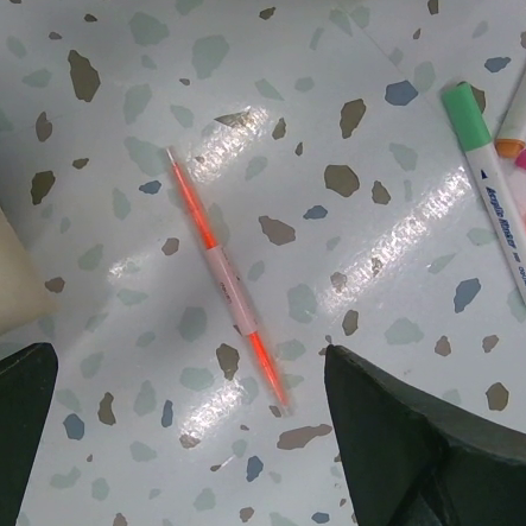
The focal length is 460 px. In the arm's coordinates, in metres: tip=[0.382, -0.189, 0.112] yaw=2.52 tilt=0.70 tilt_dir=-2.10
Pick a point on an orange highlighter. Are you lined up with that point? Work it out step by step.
Orange highlighter: at (221, 266)
Where the gripper would land if lowered straight down: (210, 295)
Offset right in the image ≈ 0.005 m
Offset up in the image ≈ 0.015 m
Image right, in the arm's axes = (cos(yaw), sin(yaw)) = (cos(2.52), sin(2.52)) = (-0.813, 0.582)
Image up, in the arm's axes = (-sin(yaw), cos(yaw)) = (-0.582, -0.813)
Move = offset right * image right + offset up * image up = 0.005 * (-0.813, 0.582) + 0.015 * (-0.582, -0.813) = (-0.013, -0.009) m
New position = tip + move = (0.382, -0.189) + (-0.013, -0.009) = (0.369, -0.198) m
Distance to move = sqrt((-0.013)^2 + (-0.009)^2) = 0.016 m
Lined up (within 0.02 m)? 0.016 < 0.02, so yes
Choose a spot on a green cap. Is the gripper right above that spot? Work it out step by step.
Green cap: at (458, 100)
Where the gripper would land if lowered straight down: (210, 295)
Offset right in the image ≈ 0.119 m
Offset up in the image ≈ 0.097 m
Image right, in the arm's axes = (cos(yaw), sin(yaw)) = (cos(2.52), sin(2.52)) = (-0.813, 0.582)
Image up, in the arm's axes = (-sin(yaw), cos(yaw)) = (-0.582, -0.813)
Move = offset right * image right + offset up * image up = 0.119 * (-0.813, 0.582) + 0.097 * (-0.582, -0.813) = (-0.153, -0.010) m
New position = tip + move = (0.382, -0.189) + (-0.153, -0.010) = (0.229, -0.199) m
Distance to move = sqrt((-0.153)^2 + (-0.010)^2) = 0.153 m
Lined up (within 0.02 m)? 0.153 >= 0.02, so no
